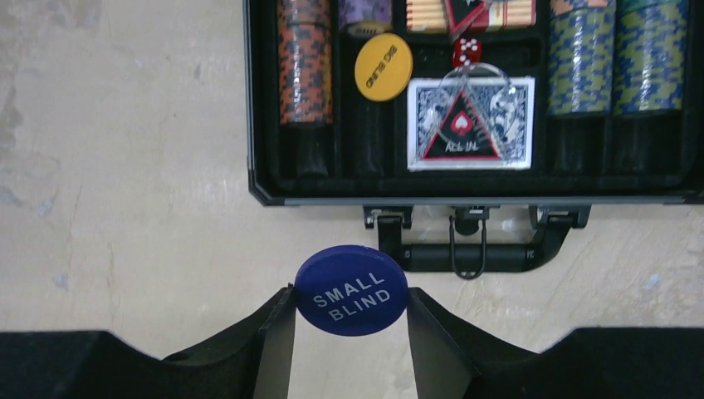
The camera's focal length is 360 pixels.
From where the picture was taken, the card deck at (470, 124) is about 0.254 m away.
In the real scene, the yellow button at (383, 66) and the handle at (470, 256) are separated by 0.158 m, point to point.
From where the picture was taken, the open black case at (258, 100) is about 0.258 m away.
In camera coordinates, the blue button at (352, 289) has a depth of 0.144 m.
